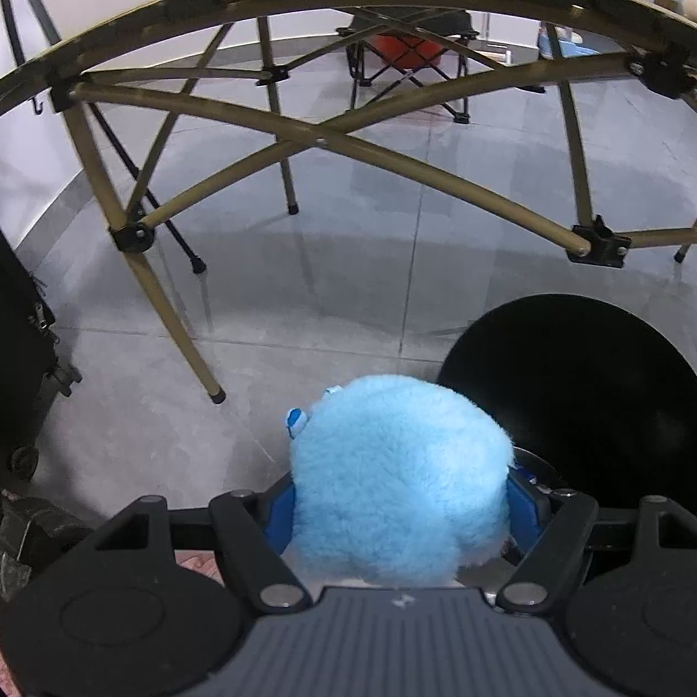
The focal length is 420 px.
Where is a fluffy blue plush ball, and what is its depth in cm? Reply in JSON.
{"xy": [396, 474], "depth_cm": 11.9}
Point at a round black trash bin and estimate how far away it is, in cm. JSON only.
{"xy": [602, 390], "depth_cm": 35.2}
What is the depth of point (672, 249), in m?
0.750
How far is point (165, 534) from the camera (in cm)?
7.4
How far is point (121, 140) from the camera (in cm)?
106.1
